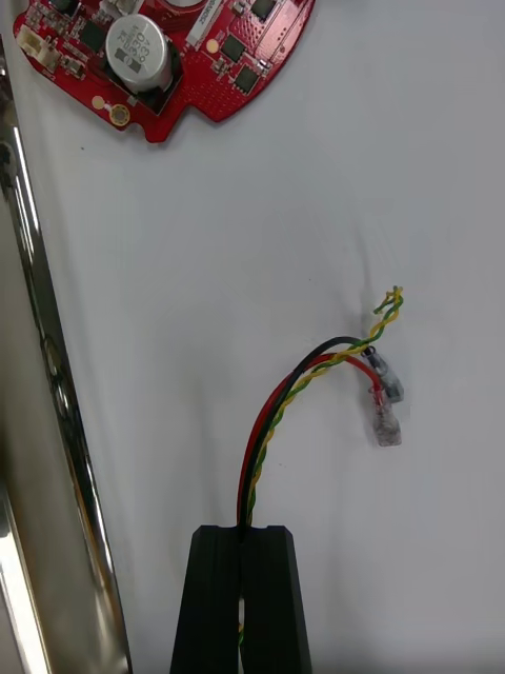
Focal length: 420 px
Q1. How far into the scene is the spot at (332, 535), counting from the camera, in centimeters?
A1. 14.7cm

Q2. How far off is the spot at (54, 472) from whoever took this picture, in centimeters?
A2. 14.1cm

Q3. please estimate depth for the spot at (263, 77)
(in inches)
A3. 4.8in

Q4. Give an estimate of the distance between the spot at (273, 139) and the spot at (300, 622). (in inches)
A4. 4.9in

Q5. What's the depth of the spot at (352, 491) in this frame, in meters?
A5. 0.143m

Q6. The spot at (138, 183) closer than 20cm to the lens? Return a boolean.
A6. true

